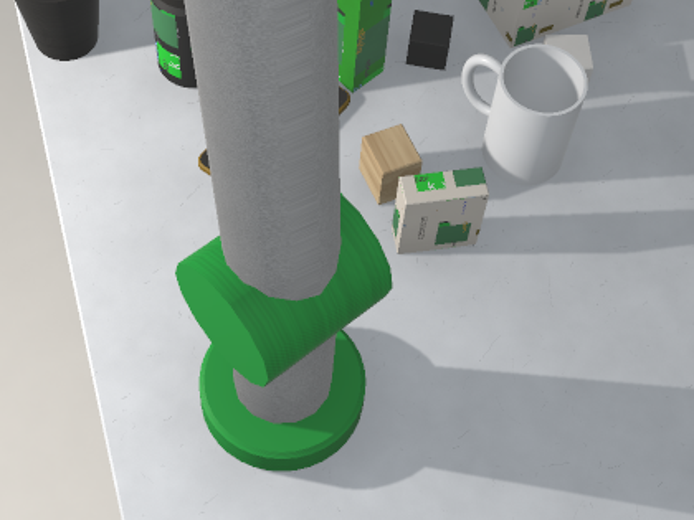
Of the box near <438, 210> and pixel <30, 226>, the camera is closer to the box near <438, 210>.
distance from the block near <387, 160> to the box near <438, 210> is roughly 70 millimeters
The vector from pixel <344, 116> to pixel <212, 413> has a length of 317 millimeters.
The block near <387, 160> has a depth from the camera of 1097 millimeters.
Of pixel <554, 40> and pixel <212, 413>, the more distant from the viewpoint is pixel <554, 40>.
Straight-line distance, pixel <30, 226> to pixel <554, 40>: 1021 millimeters.
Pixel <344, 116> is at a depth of 1178 millimeters.
